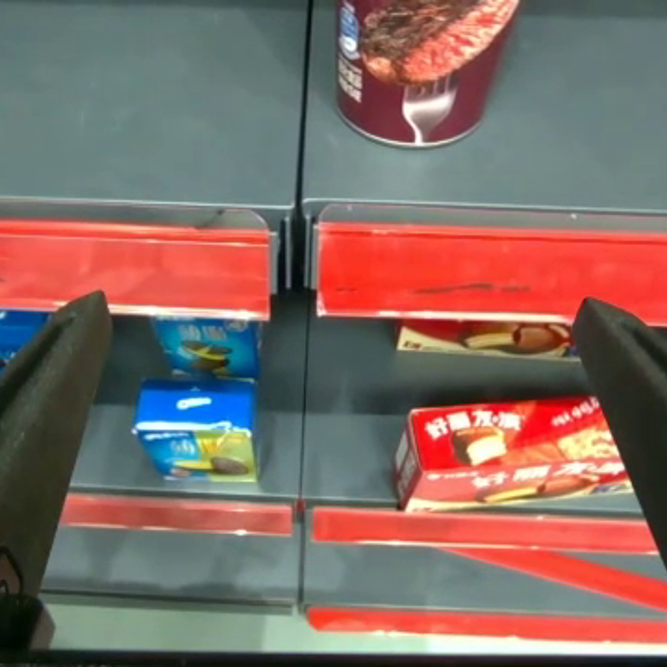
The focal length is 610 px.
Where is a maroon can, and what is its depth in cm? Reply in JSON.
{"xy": [419, 45], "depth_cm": 20.8}
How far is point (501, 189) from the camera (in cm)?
23.2
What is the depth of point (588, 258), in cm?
23.1
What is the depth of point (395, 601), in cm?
79.3
